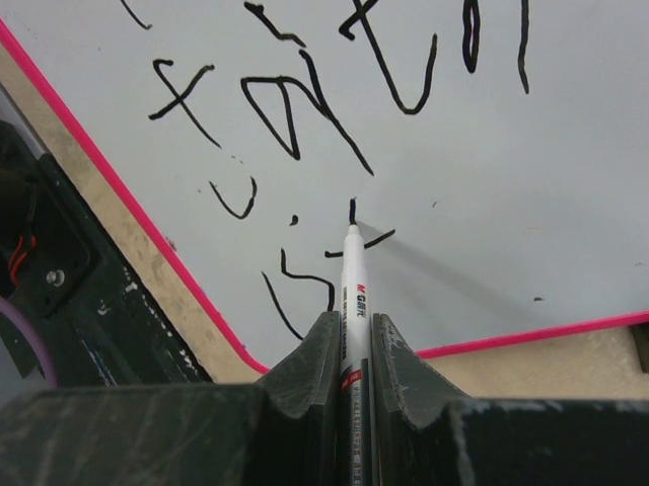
The surface at (218, 317) is how far from the camera? No need to be exact.
The surface at (218, 317) sits 24 cm from the camera.
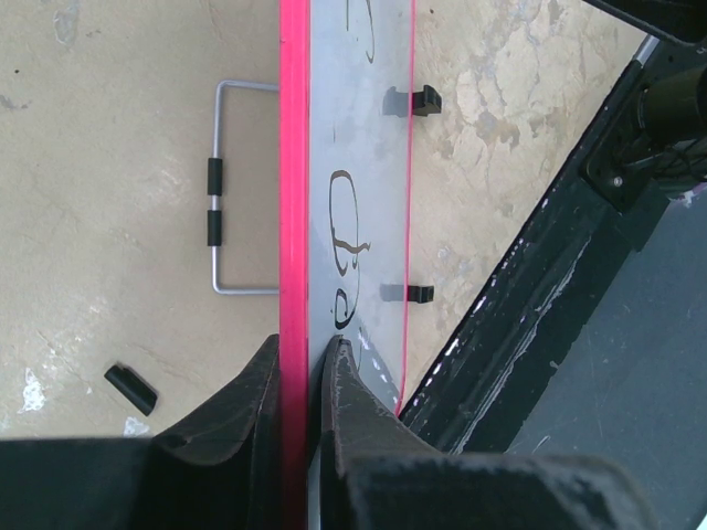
The surface at (570, 360) is how far from the camera? No need to be exact.
The surface at (570, 360) sits 47 cm from the camera.
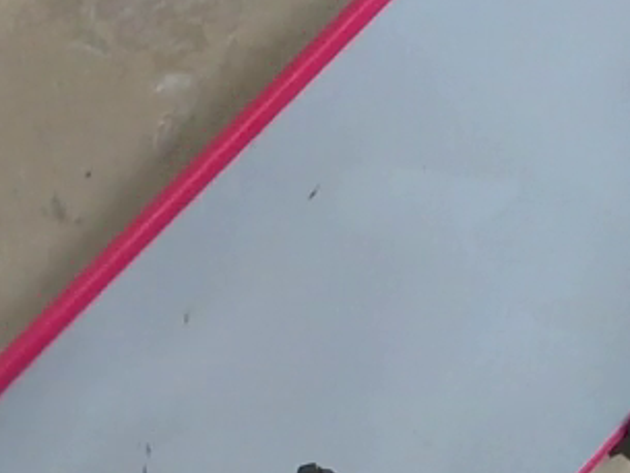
The surface at (255, 135) is how far from the camera? No need to be exact.
The surface at (255, 135) sits 24 cm from the camera.
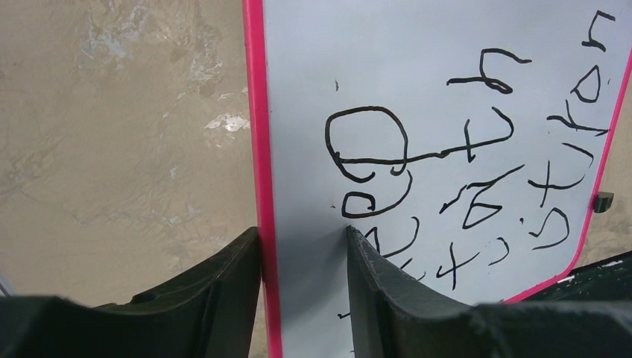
The surface at (135, 279) is how far from the camera? No need to be exact.
The surface at (135, 279) sits 32 cm from the camera.
